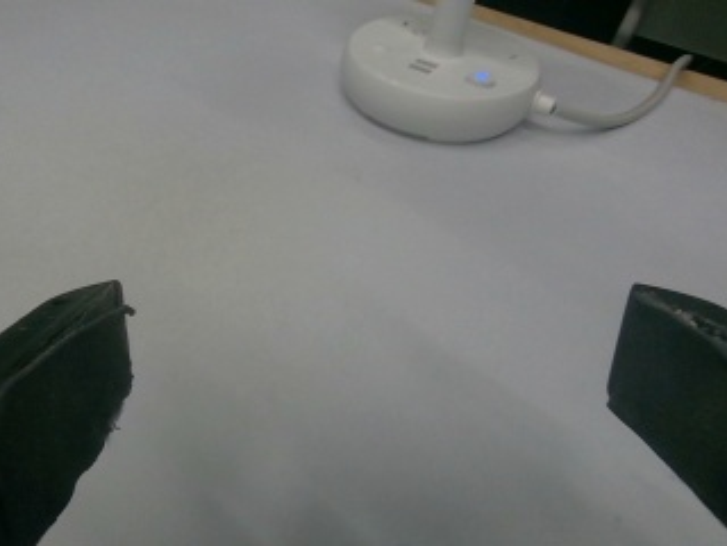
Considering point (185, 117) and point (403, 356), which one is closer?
point (403, 356)

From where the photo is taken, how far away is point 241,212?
8.82 inches

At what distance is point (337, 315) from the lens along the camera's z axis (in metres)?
0.191

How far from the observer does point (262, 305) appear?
189 millimetres

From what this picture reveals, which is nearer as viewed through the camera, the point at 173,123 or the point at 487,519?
the point at 487,519

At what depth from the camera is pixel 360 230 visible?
22.5 centimetres

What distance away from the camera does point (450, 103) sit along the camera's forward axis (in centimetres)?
26.2

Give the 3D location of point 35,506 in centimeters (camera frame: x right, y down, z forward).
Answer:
(-4.1, 2.9, 5.8)

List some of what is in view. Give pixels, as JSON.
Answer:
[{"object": "white cable", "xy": [621, 119]}]

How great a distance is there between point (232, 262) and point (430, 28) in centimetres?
18.9

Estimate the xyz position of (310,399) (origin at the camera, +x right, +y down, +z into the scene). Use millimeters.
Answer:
(-18, 42, 165)

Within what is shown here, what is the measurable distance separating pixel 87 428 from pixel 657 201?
0.284m

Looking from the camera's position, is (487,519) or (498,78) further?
(498,78)

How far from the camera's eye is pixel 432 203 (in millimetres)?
245

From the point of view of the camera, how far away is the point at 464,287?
21.0 cm

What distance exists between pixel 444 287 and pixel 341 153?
10.1 cm

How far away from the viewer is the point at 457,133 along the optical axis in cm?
27.3
